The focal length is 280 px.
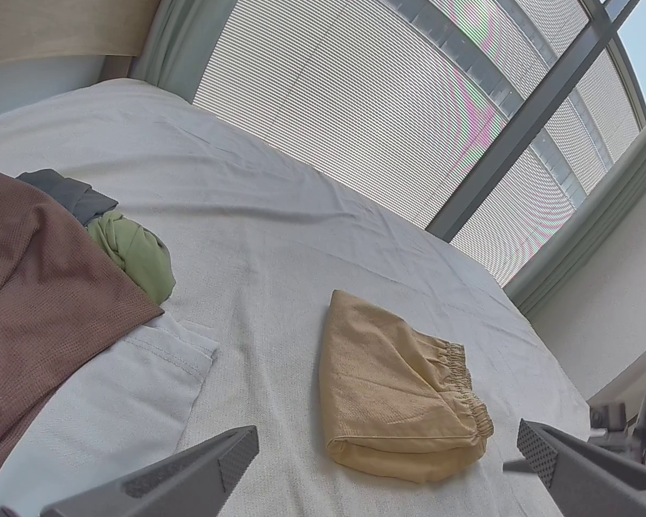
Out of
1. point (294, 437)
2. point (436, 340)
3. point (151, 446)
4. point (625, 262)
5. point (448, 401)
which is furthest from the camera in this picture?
point (625, 262)

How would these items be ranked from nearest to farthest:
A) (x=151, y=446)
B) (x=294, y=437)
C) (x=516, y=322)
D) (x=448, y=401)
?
(x=151, y=446) < (x=294, y=437) < (x=448, y=401) < (x=516, y=322)

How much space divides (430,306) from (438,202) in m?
0.980

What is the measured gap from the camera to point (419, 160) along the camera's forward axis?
129.9 centimetres

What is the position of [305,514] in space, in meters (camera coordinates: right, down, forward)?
(-0.026, 0.216, 0.185)

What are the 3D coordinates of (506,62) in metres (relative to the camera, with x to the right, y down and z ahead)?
(0.836, -0.999, 1.036)

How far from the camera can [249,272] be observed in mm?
414

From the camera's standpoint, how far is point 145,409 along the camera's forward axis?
0.181 meters

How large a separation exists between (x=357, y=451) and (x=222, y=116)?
4.058 feet

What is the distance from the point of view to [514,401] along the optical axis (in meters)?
0.460

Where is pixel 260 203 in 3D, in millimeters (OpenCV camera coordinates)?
(-135, -118, 601)

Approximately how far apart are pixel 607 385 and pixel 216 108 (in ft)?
8.571

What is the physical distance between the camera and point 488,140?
1.260 metres

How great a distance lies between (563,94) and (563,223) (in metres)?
0.855

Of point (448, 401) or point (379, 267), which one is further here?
point (379, 267)

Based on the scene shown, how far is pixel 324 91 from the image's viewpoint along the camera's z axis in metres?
1.094

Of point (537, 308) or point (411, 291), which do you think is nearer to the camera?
point (411, 291)

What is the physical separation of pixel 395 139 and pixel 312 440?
4.180ft

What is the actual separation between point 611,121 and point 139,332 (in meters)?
2.272

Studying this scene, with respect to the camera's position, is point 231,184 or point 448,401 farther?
point 231,184

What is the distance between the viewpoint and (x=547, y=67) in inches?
40.44

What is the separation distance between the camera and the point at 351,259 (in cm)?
61.3

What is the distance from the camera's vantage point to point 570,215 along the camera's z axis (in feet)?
4.576
